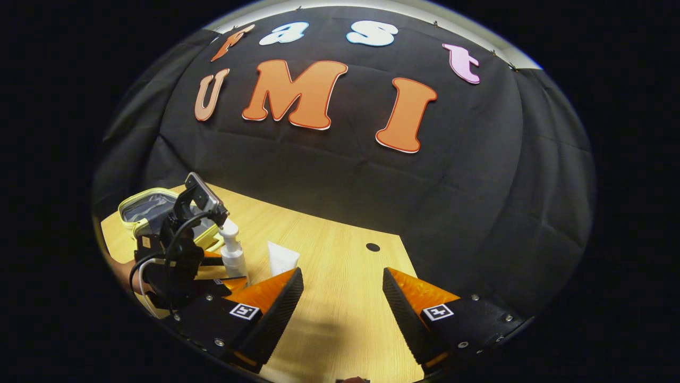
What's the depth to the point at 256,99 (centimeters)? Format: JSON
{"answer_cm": 47.9}
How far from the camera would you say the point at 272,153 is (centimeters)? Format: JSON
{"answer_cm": 57.9}
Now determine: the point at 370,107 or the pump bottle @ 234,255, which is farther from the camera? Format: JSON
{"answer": "point at 370,107"}
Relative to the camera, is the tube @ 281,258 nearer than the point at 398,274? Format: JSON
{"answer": false}
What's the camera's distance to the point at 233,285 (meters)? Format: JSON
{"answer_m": 0.198}
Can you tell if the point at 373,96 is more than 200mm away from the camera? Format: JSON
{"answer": true}
